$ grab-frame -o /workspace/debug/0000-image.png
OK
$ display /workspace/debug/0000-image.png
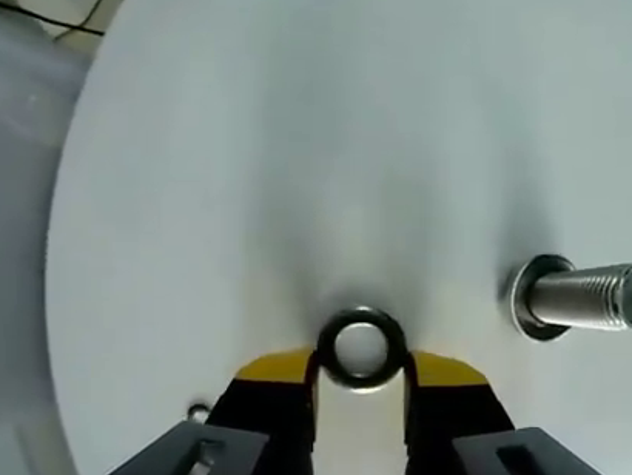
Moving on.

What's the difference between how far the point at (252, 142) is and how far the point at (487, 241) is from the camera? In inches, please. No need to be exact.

1

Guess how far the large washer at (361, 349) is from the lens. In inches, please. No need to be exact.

5

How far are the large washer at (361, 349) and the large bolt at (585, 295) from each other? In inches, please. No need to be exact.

3

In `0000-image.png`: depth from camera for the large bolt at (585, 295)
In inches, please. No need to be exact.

3

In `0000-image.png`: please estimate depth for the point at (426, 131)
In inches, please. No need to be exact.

5

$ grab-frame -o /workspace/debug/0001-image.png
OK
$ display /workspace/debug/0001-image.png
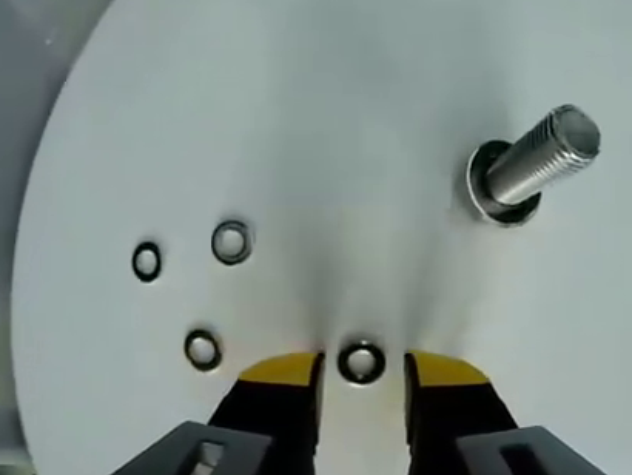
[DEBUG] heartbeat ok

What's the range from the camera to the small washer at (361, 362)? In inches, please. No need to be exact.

5

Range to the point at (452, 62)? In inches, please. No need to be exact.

6

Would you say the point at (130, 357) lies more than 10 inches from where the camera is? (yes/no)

No.

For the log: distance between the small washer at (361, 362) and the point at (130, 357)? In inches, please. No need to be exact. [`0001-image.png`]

4

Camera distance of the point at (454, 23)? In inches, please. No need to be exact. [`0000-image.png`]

6

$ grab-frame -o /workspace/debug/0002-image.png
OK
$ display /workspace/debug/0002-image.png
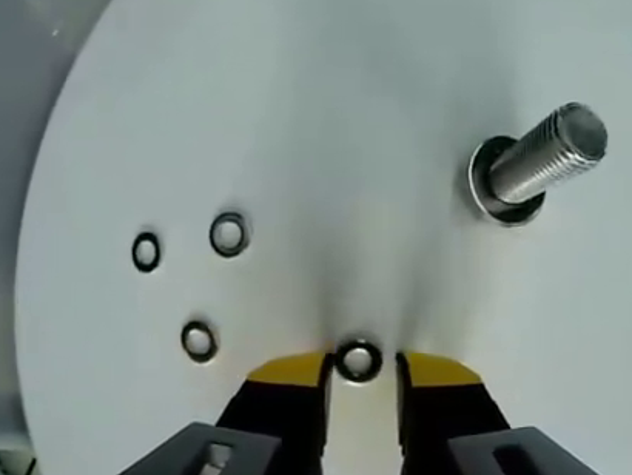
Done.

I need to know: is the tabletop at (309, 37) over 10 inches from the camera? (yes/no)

No.

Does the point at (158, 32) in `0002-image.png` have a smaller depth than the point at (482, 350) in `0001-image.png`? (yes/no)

No.

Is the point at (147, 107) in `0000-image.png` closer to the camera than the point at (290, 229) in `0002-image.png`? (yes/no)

No.

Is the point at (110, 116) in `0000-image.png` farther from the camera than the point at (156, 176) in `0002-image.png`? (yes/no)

Yes.

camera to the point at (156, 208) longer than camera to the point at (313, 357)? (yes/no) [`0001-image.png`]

Yes.

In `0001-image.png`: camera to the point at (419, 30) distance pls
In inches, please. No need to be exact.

6

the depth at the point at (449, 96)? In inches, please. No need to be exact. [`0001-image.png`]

5

